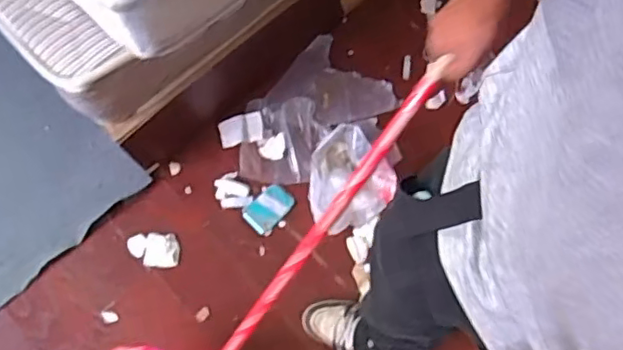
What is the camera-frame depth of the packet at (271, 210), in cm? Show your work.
Edges: (251, 227), (288, 190)
True size across the line of sight ≈ 12.3 cm
Apparent size = √((288 - 251)² + (227 - 190)²) = 52 px
Focal length ≈ 600 px
Depth = focal length · true size / apparent size = 600 · 12.3 / 52 = 141.9 cm
